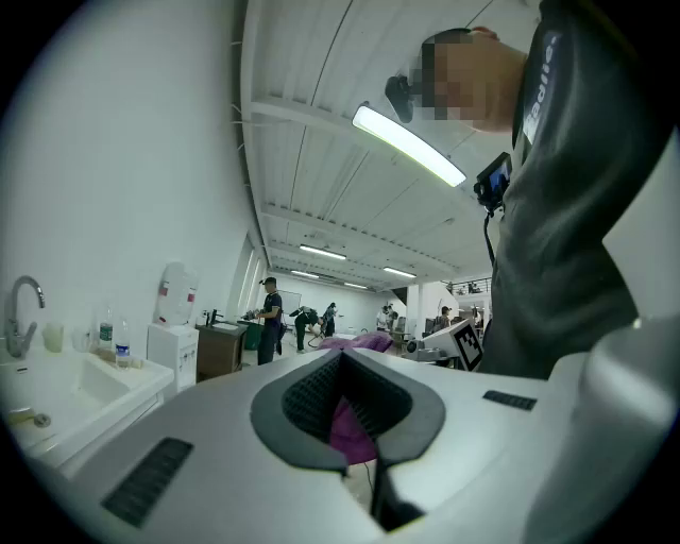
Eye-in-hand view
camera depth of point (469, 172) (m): 1.46
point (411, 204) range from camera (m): 2.32
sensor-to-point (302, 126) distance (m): 1.38
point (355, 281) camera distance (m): 5.03
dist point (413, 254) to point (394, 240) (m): 0.72
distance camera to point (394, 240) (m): 3.50
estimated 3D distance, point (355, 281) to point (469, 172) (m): 4.04
